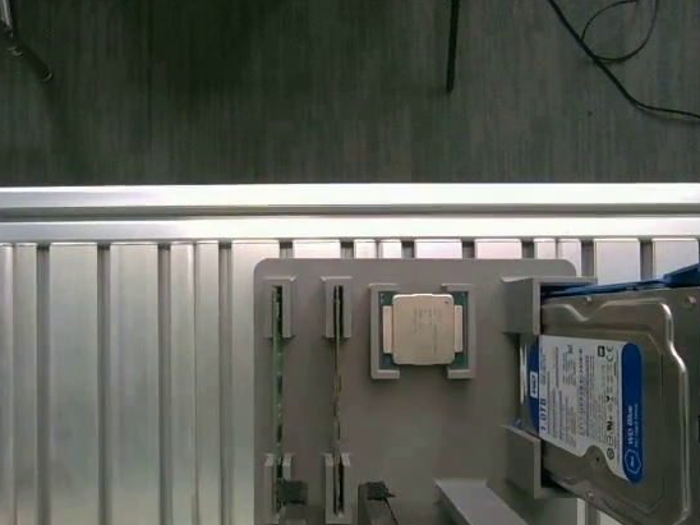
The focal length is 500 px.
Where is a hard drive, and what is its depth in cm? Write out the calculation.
Location: (622, 364)
Opposite edges: (620, 286), (620, 521)
Size in the image = 521 - 286 = 235 px
Physical size: about 10.3 cm
Depth = focal length * physical size / size in the image = 500 * 10.3 / 235 = 21.9 cm
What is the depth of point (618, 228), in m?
0.33
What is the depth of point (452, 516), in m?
0.29
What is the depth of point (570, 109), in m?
1.21
